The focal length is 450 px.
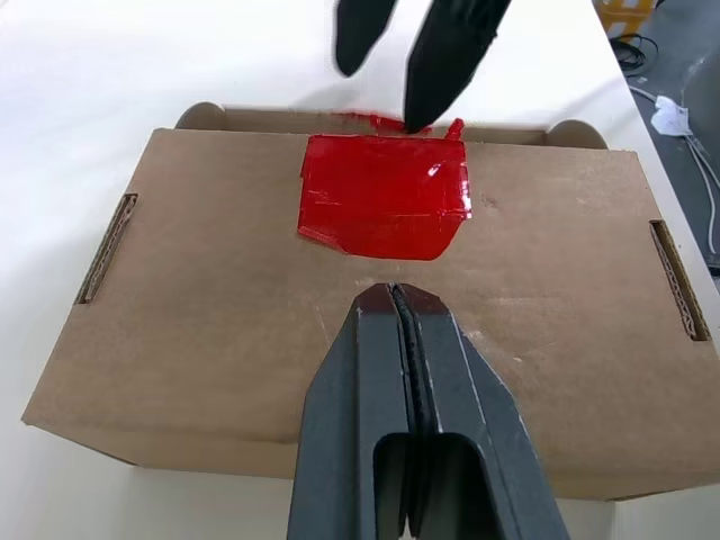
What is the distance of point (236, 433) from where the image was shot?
92 mm

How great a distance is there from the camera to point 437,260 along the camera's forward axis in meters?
0.115

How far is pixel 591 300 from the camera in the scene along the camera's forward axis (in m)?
0.110

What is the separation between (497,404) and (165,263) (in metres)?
0.094

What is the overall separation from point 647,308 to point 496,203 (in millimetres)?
47

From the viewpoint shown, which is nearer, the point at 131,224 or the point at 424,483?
the point at 424,483

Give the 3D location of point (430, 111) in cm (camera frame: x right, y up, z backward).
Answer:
(2.4, 5.3, -14.8)

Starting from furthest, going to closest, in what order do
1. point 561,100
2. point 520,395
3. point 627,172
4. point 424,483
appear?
point 561,100 → point 627,172 → point 520,395 → point 424,483

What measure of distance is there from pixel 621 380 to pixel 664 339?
0.017m

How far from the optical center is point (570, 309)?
10.8cm

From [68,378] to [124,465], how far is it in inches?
2.36

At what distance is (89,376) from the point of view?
101 millimetres

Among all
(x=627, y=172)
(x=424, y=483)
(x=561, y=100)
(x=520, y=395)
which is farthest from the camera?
(x=561, y=100)

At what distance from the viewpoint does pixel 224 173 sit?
0.137 metres

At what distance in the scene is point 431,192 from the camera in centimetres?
12.5

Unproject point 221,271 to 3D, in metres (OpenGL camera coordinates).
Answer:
(-0.036, 0.000, -0.116)

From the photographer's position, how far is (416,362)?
0.217 ft

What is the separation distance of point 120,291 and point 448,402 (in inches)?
3.62

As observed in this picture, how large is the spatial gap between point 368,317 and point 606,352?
0.064 m

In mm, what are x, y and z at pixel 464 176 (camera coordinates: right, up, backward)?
(31, 28, -130)

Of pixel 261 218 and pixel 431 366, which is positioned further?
pixel 261 218

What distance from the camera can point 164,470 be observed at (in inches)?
5.65

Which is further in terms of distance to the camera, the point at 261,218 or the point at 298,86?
the point at 298,86
